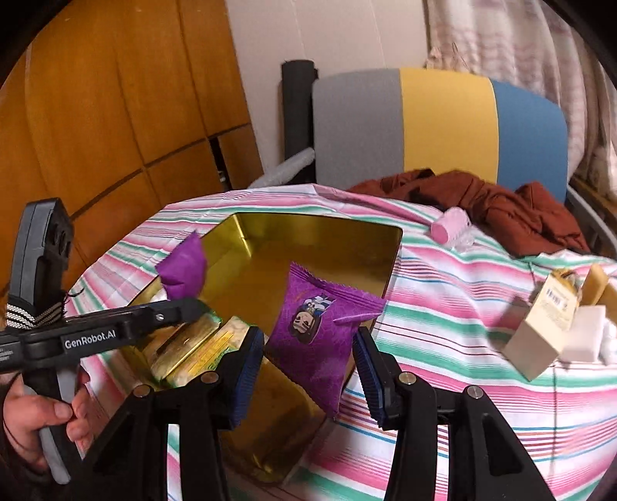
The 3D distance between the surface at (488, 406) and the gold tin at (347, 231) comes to twenty-six centimetres.
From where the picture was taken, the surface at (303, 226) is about thirty-three centimetres away.
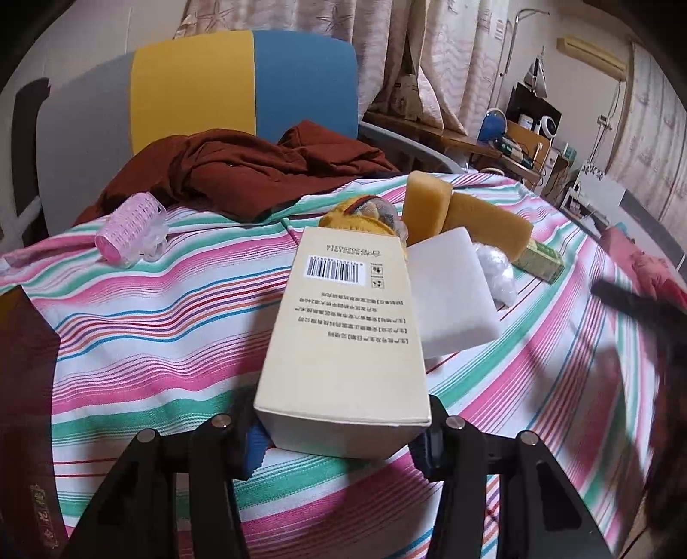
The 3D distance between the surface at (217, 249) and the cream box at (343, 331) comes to fifteen centimetres.
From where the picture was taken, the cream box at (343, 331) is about eight centimetres away.
